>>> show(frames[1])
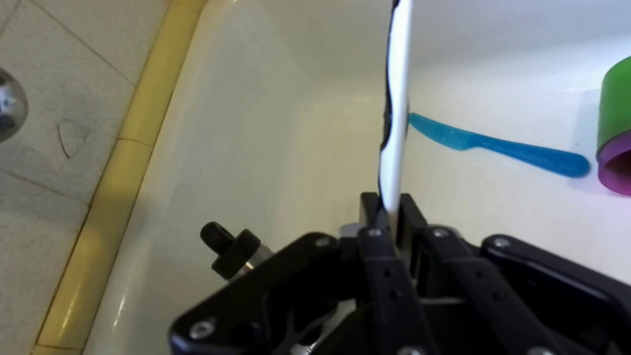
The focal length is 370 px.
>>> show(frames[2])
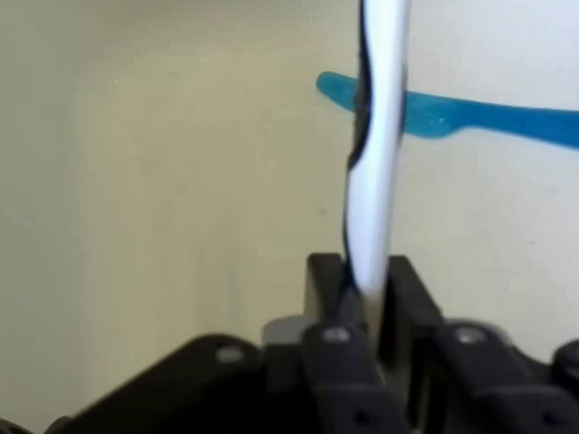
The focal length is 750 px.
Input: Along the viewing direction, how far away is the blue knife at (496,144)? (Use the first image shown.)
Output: roughly 36.4 centimeters
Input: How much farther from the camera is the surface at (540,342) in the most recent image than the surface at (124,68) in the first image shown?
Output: 4.8 centimeters
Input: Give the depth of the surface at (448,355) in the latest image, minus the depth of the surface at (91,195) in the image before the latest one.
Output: -14.9 centimeters
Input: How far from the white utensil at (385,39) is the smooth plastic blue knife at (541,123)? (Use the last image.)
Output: roughly 26.1 centimeters
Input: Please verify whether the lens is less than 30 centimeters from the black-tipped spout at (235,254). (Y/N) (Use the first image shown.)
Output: Y
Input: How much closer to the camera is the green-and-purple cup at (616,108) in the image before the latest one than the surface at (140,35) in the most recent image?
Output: 13.2 centimeters
